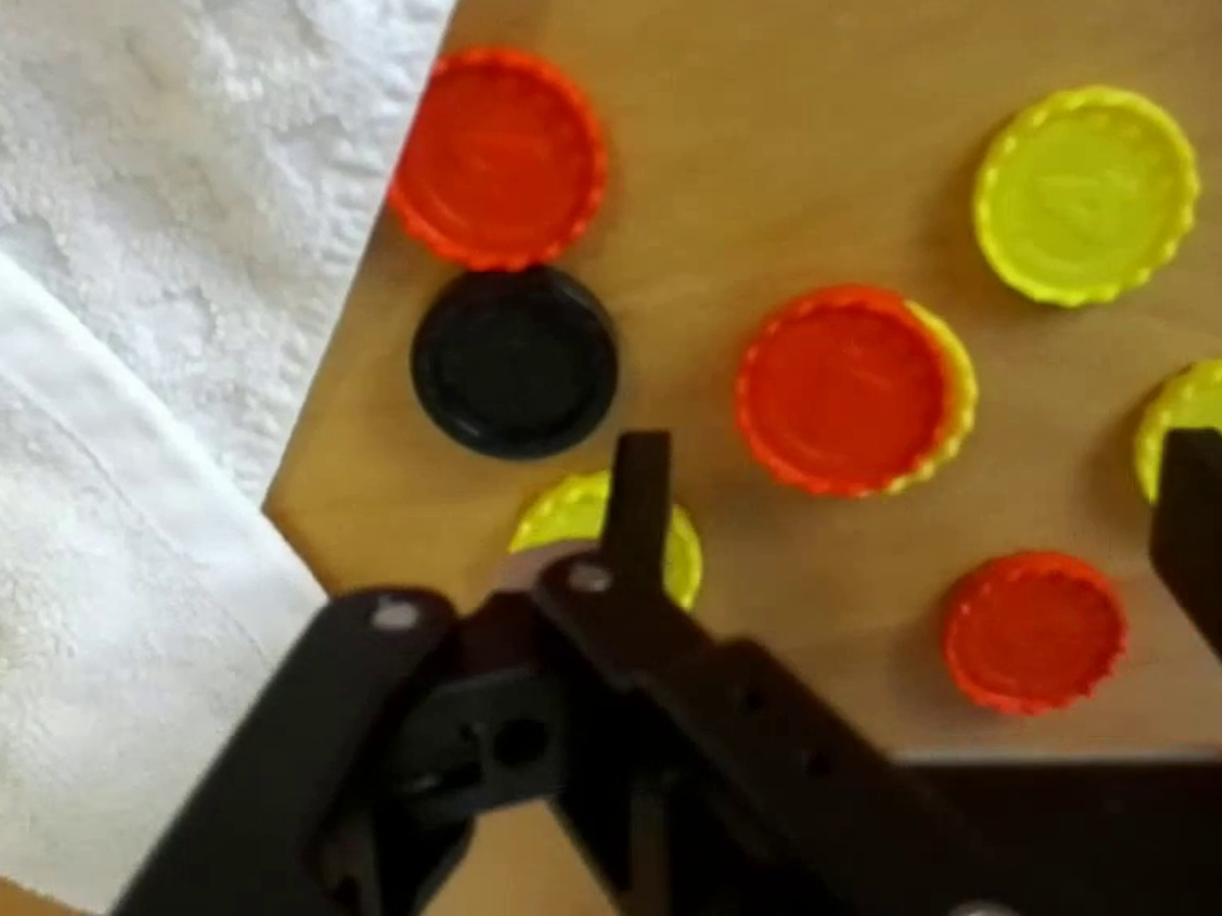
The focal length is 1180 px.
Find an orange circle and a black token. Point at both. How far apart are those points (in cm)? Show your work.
Orange circle: at (844, 391), depth ≈ 18.3 cm
Black token: at (516, 364), depth ≈ 18.1 cm
Gap across the image ≈ 5.1 cm
Depth gap = 18.3 - 18.1 = 0.2 cm
Straight-line distance = sqrt(gap across the image^2 + depth gap^2) = sqrt(5.1^2 + 0.2^2) = 5.1 cm
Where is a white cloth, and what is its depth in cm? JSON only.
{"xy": [70, 158], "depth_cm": 16.4}
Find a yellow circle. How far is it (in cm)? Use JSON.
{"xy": [960, 411], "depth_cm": 17.9}
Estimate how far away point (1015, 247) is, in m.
0.175
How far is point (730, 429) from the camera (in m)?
0.192
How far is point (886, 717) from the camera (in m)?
0.220
